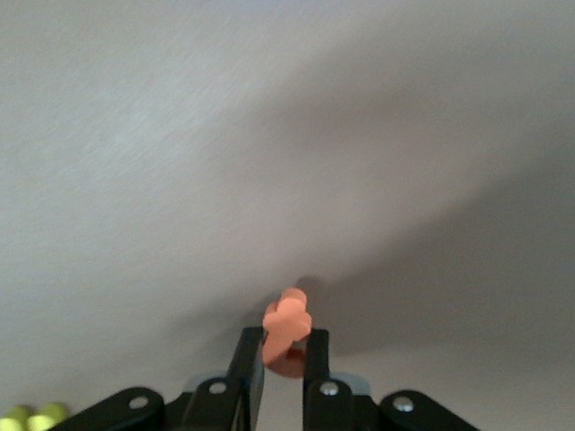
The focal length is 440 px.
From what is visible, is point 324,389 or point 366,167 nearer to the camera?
point 324,389

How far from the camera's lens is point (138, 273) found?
0.18 m

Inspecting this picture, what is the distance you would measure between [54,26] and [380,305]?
156mm

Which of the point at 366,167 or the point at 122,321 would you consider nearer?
the point at 366,167

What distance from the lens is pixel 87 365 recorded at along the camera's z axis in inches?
7.42

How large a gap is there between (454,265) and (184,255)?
103mm

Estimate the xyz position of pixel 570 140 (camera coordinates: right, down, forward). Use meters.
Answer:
(0.101, -0.027, 0.149)

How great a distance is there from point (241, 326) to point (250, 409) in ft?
0.16

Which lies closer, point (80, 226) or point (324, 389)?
point (324, 389)

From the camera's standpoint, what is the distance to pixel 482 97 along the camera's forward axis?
148 millimetres

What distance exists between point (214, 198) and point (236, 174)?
1.2cm

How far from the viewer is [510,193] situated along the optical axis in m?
0.16

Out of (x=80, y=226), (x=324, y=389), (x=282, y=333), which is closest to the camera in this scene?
(x=324, y=389)

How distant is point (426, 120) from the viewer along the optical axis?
152mm

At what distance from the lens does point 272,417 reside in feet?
0.61

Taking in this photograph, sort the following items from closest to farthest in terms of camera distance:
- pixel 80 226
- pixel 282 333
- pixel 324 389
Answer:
1. pixel 324 389
2. pixel 282 333
3. pixel 80 226

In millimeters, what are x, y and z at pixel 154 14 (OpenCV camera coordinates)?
(-46, -70, 152)

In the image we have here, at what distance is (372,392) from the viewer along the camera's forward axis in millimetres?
180

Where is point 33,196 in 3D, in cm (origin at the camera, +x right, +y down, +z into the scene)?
(-9.6, -0.8, 17.3)

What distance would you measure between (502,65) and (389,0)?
4.5 centimetres

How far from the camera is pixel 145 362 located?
0.19 m

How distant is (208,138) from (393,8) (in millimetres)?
79

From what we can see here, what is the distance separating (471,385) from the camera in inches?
6.90
